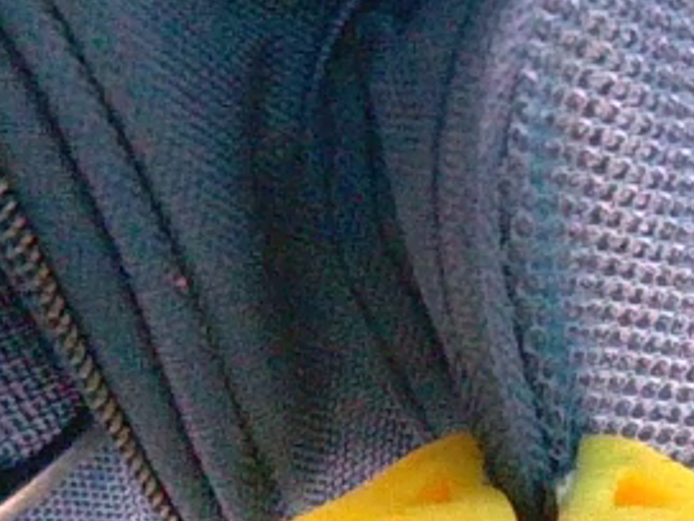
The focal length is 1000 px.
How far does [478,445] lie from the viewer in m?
0.088

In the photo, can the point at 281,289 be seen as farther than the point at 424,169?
Yes

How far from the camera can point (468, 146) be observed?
3.08 inches

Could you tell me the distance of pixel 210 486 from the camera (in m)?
0.116

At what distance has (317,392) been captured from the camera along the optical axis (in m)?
0.114

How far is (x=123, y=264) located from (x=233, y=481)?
2.8 centimetres

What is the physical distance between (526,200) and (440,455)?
2.4cm

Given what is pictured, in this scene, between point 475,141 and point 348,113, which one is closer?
point 475,141

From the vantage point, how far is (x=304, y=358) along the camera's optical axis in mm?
113

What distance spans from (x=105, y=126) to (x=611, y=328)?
0.049 meters

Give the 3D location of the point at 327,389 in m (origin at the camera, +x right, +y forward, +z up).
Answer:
(-0.002, 0.114, -0.014)

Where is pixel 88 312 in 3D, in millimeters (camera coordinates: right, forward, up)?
(-24, 103, -5)

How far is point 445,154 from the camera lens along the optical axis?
0.081 metres

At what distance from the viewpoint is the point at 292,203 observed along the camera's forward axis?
10.6 centimetres

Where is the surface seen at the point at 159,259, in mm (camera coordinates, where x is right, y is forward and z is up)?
(-18, 102, 0)

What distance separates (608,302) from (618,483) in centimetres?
1.5

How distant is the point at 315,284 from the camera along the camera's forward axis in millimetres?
110

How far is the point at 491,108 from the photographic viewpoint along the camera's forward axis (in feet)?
0.251

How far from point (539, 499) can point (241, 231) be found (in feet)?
0.138
